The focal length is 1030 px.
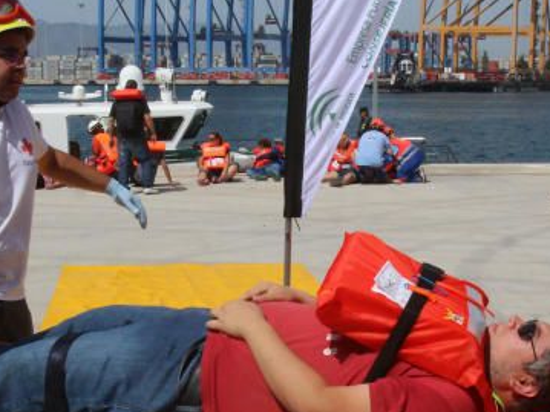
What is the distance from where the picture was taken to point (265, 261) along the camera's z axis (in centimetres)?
936

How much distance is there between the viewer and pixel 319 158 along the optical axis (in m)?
3.70

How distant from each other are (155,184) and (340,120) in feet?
43.9

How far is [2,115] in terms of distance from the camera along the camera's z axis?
3.70 meters

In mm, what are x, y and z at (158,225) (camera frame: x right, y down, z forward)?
(-1337, 238, 11831)

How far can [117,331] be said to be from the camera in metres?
2.96

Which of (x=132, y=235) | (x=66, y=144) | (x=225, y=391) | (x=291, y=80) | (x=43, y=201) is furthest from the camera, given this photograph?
(x=66, y=144)

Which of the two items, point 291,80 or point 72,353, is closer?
point 72,353

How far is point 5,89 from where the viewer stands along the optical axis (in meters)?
3.60

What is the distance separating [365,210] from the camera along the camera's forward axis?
42.7ft

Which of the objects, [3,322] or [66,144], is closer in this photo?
[3,322]

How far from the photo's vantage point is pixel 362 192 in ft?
49.2

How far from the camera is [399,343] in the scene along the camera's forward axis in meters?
2.69

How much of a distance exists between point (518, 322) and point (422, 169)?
14714mm

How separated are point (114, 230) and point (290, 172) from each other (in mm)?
8001

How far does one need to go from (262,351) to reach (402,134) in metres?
51.5

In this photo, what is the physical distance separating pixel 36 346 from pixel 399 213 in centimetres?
1004

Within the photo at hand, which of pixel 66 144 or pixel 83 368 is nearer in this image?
pixel 83 368

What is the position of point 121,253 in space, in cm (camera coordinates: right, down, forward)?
(-147, 46, 984)

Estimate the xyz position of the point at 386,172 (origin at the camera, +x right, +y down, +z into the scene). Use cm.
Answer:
(173, -50, 1612)

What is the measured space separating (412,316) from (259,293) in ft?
2.24

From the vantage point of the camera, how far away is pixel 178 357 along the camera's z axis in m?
2.85

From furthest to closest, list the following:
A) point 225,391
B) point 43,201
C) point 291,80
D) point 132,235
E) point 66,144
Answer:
point 66,144, point 43,201, point 132,235, point 291,80, point 225,391
